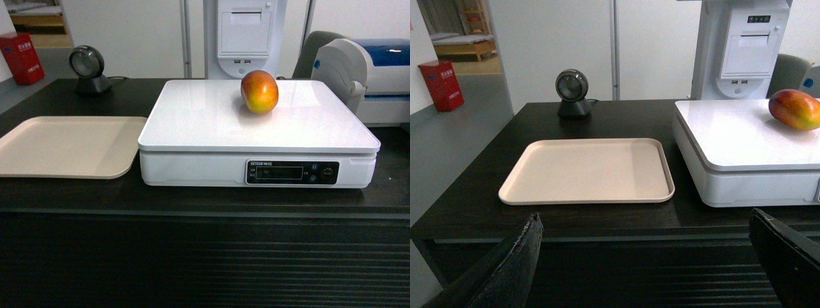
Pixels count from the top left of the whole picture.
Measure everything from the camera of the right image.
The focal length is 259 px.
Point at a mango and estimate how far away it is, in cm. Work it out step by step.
Pixel: (794, 109)
Edges: (789, 126), (803, 92)
Size in pixels = √((803 − 789)² + (126 − 92)²) = 37 px
Physical size ≈ 6.5 cm
Depth = focal length × physical size ÷ size in pixels = 259 × 6.5 ÷ 37 = 45.5 cm
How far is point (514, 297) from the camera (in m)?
0.080
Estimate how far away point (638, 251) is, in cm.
39.1
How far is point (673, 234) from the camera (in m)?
0.382
